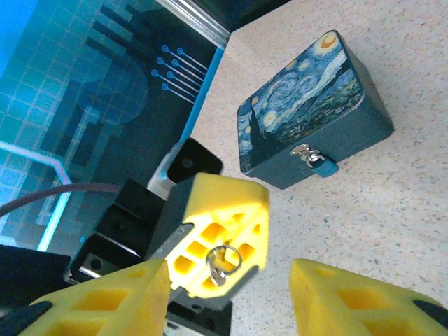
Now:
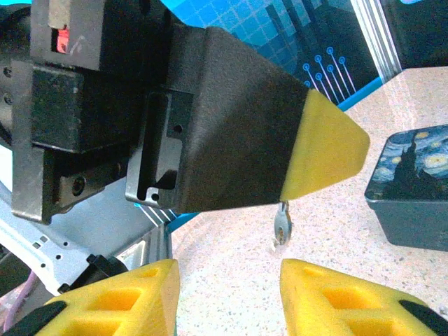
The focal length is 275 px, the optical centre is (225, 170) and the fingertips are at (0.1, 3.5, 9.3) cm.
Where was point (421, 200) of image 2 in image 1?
[273, 156]
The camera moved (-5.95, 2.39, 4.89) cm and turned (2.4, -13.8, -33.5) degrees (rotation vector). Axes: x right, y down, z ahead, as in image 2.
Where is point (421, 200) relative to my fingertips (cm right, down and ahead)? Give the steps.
Same point in image 1: (273, 156)
Lens distortion: small
With the camera's turn undone = (273, 156) rotated by (-2.4, 13.8, 33.5) degrees = (338, 217)
Shift in x = 338 - 421 = -83 px
Pixels from centre = 338 - 225 = 113 px
Depth = (focal length * move right - pixels from centre * move ahead) / shift = (275 * (-5.95) - 113 * 4.89) / (-83) = (-1636.25 - 552.57) / (-83) = -2188.82 / (-83) = 26.4 cm
Right of the camera: about 19.1 cm
Down from the camera: about 2.9 cm
Offset = (right, down, depth) - fingertips = (19.1, 2.9, 26.4) - (0.1, 3.5, 9.3) = (19.0, -0.6, 17.1) cm
Between the fingers? no
